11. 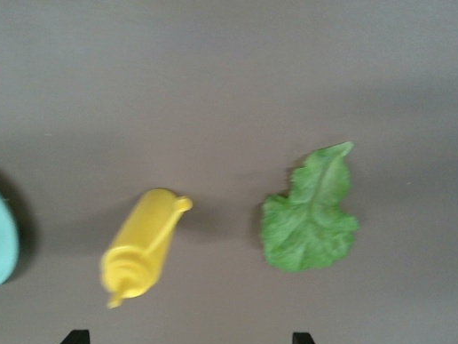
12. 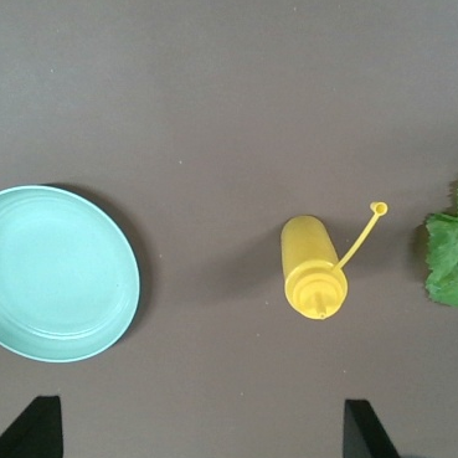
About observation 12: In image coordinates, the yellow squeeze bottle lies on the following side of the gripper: right.
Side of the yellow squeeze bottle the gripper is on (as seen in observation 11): right
